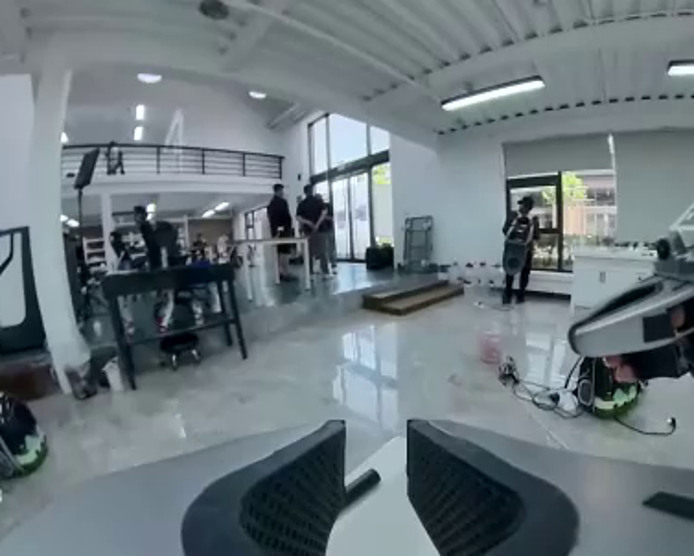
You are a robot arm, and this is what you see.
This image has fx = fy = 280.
Between the spot at pixel (361, 481) and the table near (166, 297), the greater distance from the camera belongs to the table near (166, 297).
How much farther the spot at pixel (381, 153) is than the spot at pixel (501, 326) from the camera: 2.66 metres.
Depth-wise, of the spot at pixel (459, 48) and the spot at pixel (404, 74), the nearer is the spot at pixel (459, 48).
The offset in depth of the spot at pixel (236, 398) relative to the spot at pixel (402, 429) is 0.42 metres.
